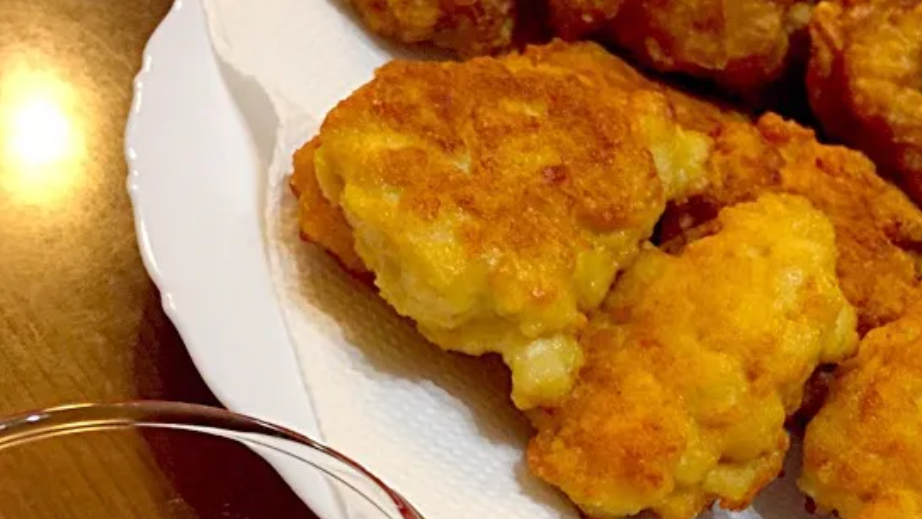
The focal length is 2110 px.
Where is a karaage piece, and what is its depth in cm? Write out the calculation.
Pixel: (502, 199)
Edges: (315, 169), (655, 223)
Size in the image = √((655 - 315)² + (223 - 169)²) = 344 px
Real size ≈ 5.8 cm
Distance = focal length × real size / size in the image = 2110 × 5.8 / 344 = 35.6 cm
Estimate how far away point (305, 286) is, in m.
0.365
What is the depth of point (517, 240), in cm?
34.9
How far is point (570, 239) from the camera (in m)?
0.355
